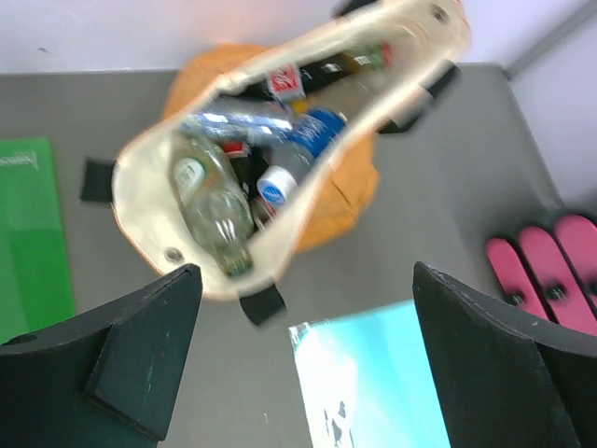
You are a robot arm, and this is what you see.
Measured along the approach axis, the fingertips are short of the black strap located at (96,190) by 4 inches.
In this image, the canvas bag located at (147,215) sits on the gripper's left.
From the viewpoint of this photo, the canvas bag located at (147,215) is 13 inches away.
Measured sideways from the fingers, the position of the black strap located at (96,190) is 6 inches to the left.
